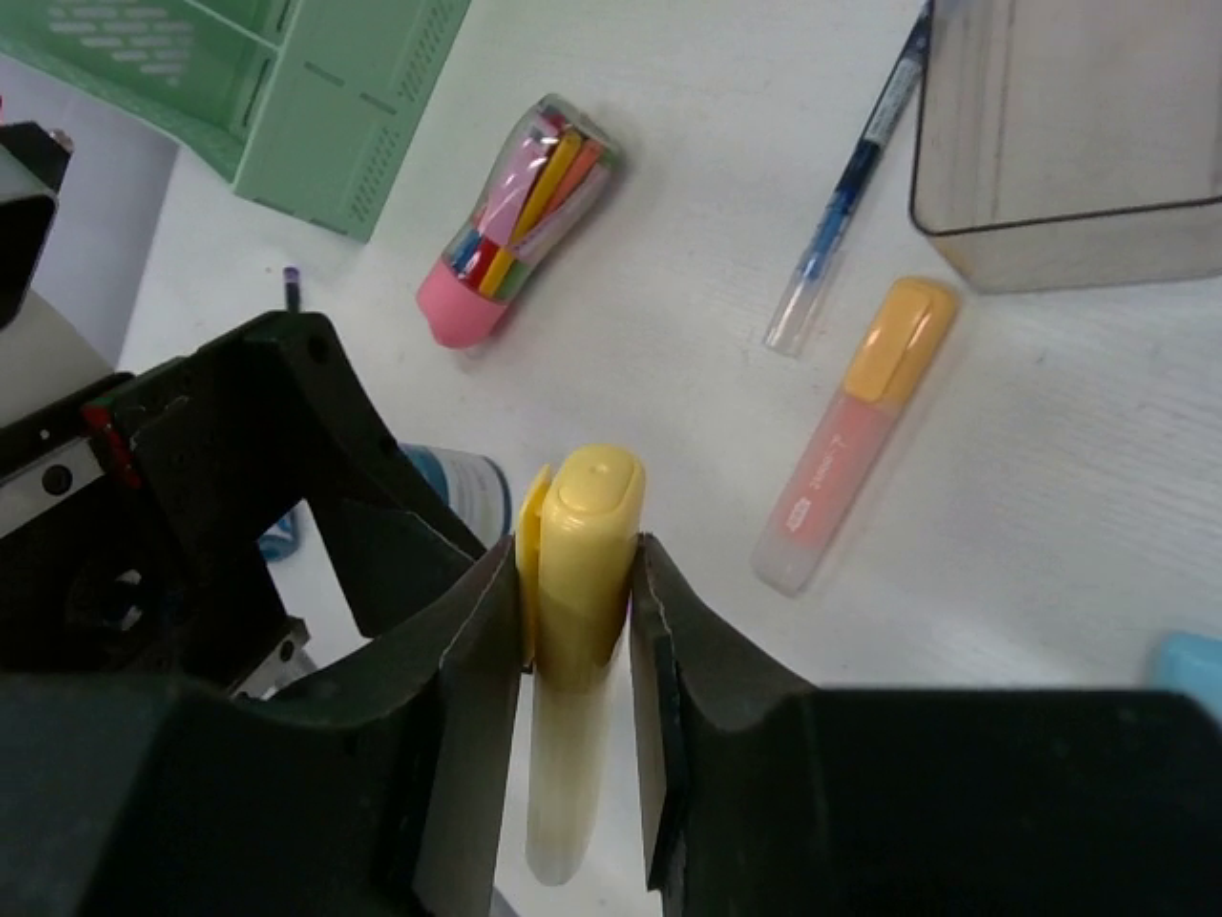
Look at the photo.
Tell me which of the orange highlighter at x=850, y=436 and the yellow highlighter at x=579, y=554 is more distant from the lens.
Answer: orange highlighter
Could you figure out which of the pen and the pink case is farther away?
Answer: pink case
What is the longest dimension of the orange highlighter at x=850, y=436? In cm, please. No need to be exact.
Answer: 12
